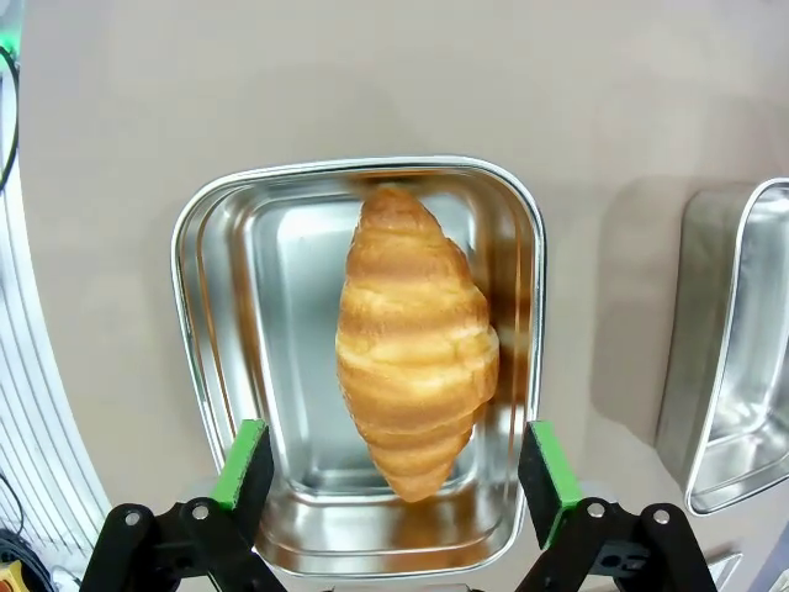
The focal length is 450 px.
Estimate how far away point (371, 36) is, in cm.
17.0
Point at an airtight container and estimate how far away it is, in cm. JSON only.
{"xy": [197, 259], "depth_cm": 14.9}
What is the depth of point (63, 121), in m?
0.171
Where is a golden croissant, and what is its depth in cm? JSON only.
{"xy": [412, 344], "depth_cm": 16.2}
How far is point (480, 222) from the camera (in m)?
0.188
